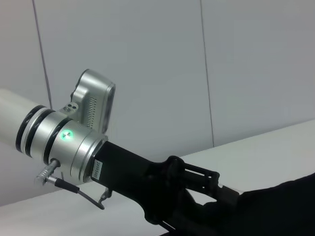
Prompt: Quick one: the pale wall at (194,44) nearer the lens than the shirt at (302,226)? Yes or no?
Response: no

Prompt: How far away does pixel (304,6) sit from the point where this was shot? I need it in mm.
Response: 1106mm

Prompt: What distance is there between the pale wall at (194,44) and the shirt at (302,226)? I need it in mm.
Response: 546mm

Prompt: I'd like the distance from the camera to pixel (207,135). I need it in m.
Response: 1.033m

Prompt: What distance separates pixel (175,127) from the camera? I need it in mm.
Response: 986mm

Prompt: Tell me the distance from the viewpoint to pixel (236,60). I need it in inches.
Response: 40.9in

